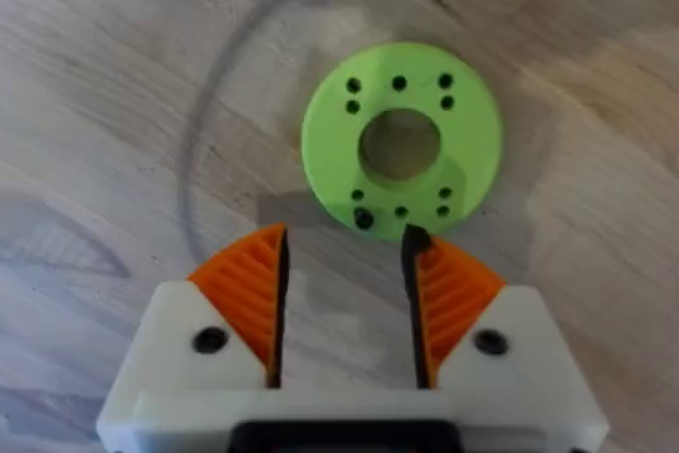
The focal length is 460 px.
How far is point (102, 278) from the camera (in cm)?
26.2
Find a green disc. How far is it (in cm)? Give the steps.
Position in the image: (402, 76)
Endpoints: (302, 141), (501, 141)
Size in the image = 501 − 302 = 199 px
Actual size ≈ 8.6 cm
Distance = focal length × actual size / size in the image = 460 × 8.6 / 199 = 19.9 cm
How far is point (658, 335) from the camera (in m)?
0.252
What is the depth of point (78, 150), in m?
0.233
